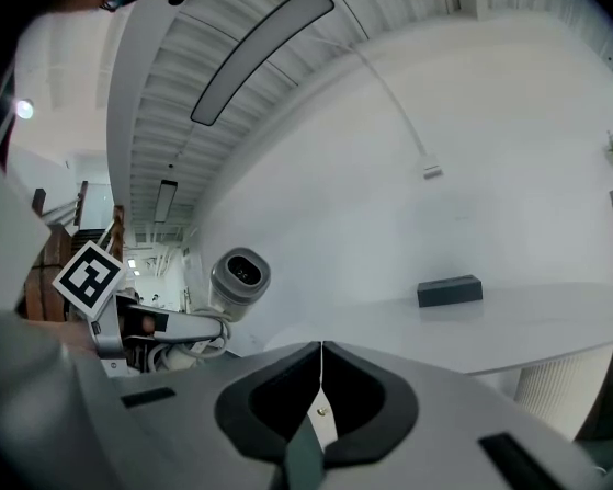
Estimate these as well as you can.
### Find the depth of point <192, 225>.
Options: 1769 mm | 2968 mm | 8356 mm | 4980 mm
2968 mm

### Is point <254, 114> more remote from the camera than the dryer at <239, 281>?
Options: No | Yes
Yes

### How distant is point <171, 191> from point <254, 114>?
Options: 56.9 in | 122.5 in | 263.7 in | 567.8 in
56.9 in

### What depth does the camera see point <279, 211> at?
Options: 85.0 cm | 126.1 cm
126.1 cm

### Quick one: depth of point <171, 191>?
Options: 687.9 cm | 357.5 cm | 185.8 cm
185.8 cm

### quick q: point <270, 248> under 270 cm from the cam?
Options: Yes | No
Yes

